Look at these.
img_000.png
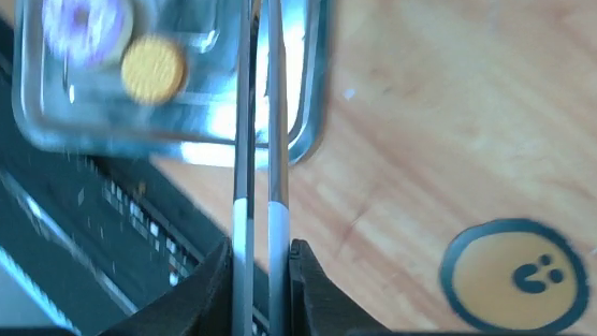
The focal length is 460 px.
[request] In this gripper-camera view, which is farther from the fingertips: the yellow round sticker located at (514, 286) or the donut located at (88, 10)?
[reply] the donut
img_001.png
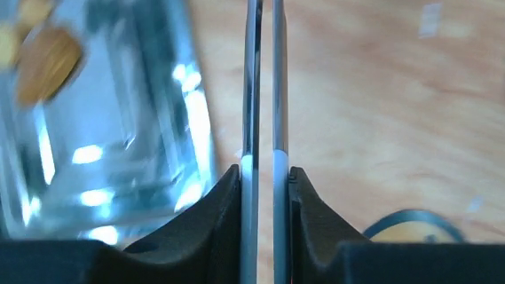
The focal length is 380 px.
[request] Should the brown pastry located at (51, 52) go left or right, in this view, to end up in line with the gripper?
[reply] right
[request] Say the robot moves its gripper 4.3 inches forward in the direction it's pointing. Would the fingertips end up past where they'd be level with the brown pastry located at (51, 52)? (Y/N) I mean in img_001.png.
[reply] N
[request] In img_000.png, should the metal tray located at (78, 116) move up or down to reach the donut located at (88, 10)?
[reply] up
